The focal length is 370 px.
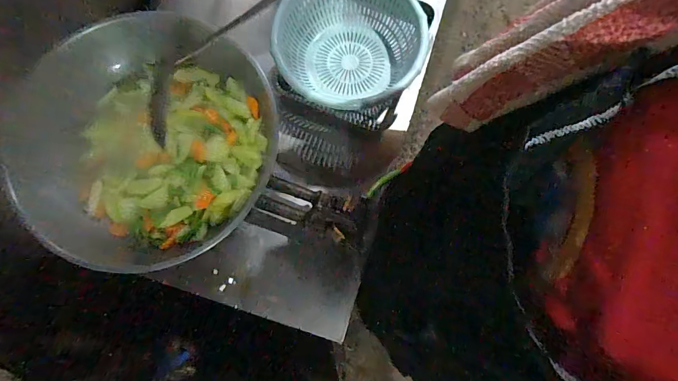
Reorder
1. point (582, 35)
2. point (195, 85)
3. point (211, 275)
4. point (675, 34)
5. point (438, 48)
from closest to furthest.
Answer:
point (675, 34) < point (582, 35) < point (195, 85) < point (211, 275) < point (438, 48)

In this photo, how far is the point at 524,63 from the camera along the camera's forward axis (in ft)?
0.725

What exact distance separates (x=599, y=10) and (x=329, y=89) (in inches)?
23.09

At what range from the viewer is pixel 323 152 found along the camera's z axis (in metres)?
0.731

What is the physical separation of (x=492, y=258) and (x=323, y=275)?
0.316 meters

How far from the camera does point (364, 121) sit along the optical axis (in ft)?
2.368

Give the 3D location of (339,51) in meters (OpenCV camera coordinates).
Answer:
(0.002, -0.282, 0.750)

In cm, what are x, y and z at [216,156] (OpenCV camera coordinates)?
(-18.4, -5.1, 56.4)

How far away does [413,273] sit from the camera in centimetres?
70.3

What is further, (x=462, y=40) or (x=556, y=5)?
(x=462, y=40)

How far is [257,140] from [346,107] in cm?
17.0

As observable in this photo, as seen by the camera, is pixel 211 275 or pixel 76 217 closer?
pixel 76 217

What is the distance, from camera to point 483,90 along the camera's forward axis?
0.828ft

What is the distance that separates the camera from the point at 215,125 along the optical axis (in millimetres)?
577

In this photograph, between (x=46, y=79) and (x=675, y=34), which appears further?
(x=46, y=79)

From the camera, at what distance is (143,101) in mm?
622

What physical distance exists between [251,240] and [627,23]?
63.1 centimetres

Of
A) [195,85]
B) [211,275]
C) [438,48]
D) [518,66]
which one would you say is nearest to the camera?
[518,66]

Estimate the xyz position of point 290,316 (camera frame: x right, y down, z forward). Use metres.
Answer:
(-0.088, 0.229, 0.667)

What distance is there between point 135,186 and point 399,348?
519 millimetres

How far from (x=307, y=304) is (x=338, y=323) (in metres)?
0.067

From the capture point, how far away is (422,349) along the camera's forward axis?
25.90 inches

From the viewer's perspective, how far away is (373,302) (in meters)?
0.697
